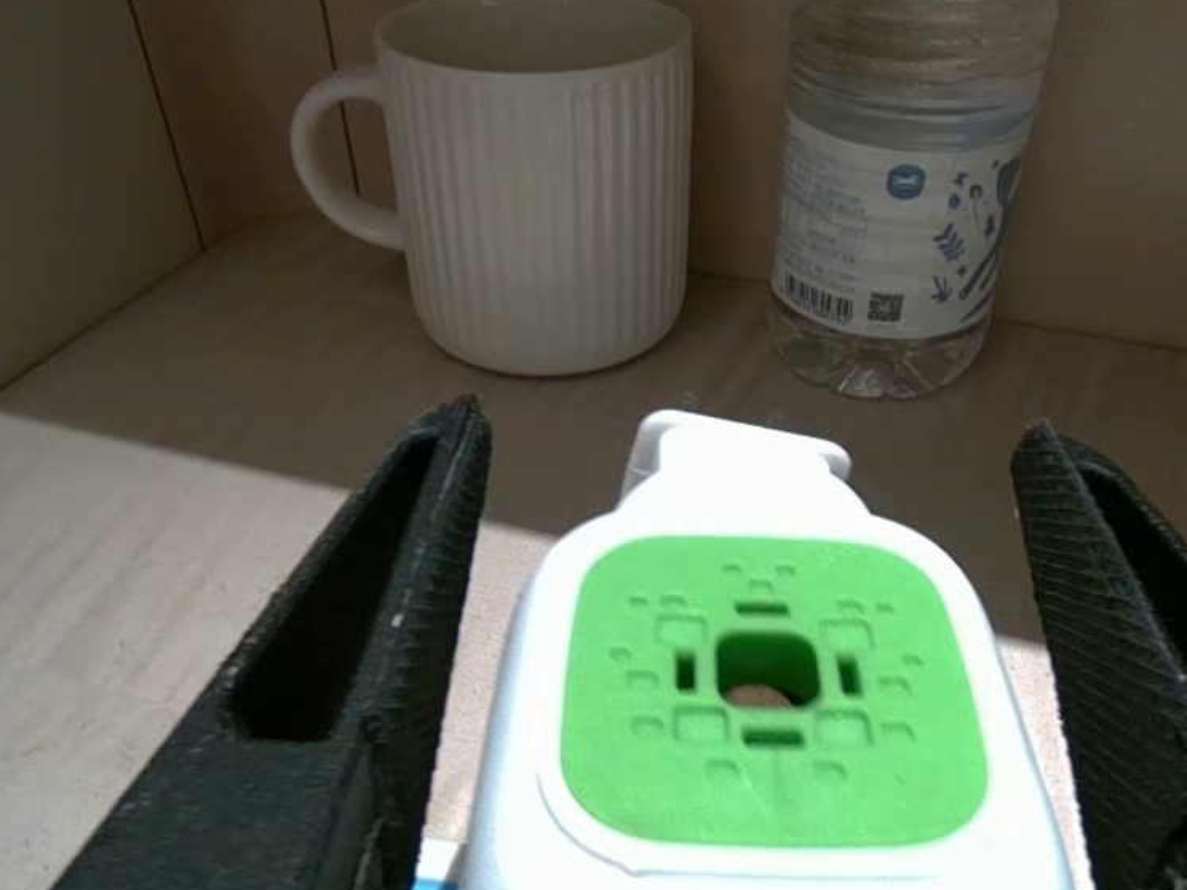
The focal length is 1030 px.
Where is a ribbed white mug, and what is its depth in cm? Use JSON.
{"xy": [537, 176], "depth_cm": 28.2}
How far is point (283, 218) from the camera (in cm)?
41.0
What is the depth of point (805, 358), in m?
0.320
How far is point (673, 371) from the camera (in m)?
0.332
